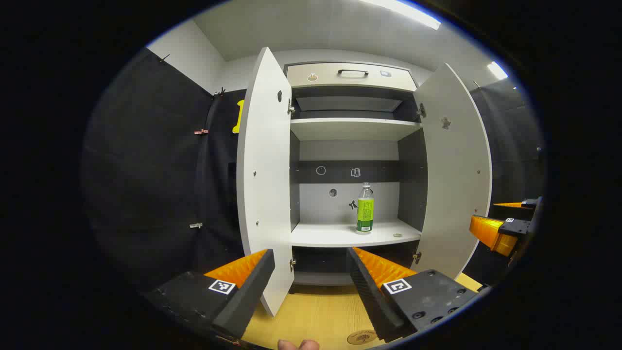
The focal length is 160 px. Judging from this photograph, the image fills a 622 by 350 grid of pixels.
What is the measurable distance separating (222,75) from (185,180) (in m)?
1.32

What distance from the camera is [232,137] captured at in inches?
36.94

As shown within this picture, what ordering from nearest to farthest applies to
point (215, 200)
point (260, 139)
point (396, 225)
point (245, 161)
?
point (245, 161) < point (260, 139) < point (396, 225) < point (215, 200)

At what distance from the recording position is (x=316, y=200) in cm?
75.2

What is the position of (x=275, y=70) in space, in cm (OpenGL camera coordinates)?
(-9.3, 32.5, -31.5)

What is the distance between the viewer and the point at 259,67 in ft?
0.75

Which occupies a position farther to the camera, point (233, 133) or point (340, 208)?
point (233, 133)

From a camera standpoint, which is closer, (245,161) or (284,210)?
(245,161)

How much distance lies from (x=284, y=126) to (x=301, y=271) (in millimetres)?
630

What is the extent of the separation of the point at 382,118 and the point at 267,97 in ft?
2.06

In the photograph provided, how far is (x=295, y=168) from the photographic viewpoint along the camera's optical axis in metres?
0.64

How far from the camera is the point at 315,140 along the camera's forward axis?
0.75 m

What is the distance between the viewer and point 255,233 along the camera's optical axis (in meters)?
0.25

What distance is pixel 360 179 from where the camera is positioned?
28.53 inches

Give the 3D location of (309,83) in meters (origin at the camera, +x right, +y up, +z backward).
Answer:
(-0.002, 0.384, -0.466)

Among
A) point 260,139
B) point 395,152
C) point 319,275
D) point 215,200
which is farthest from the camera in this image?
point 215,200

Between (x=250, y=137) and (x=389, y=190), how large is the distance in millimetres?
697

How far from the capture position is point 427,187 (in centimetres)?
42.1

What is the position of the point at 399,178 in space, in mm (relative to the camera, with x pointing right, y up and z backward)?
(449, -8, -696)

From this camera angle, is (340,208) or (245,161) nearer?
(245,161)

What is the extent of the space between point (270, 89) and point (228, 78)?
1.34m

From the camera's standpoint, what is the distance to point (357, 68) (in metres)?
0.44

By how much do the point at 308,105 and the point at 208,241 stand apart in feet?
3.91
